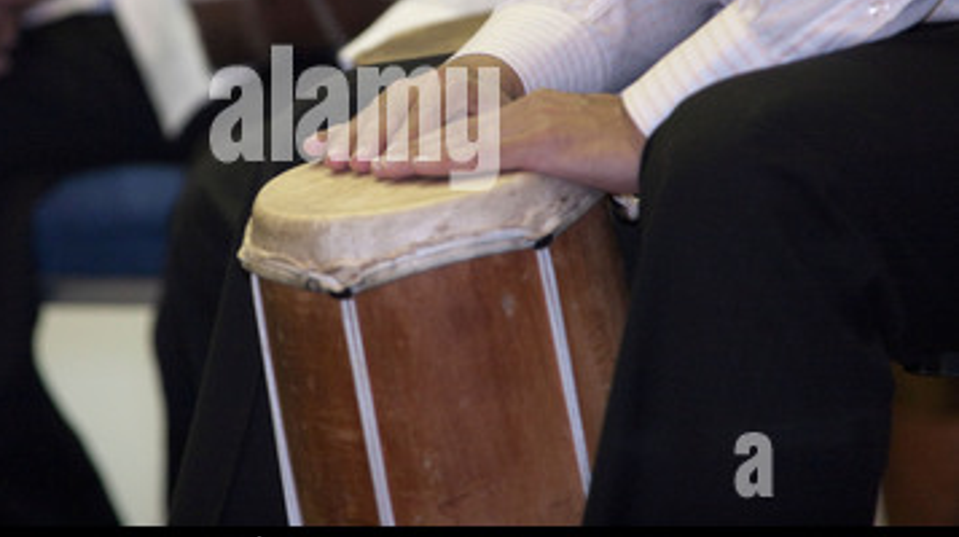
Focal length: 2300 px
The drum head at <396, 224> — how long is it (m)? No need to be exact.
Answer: 0.2 m
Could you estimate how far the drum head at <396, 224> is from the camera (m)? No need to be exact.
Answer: 1.3 m
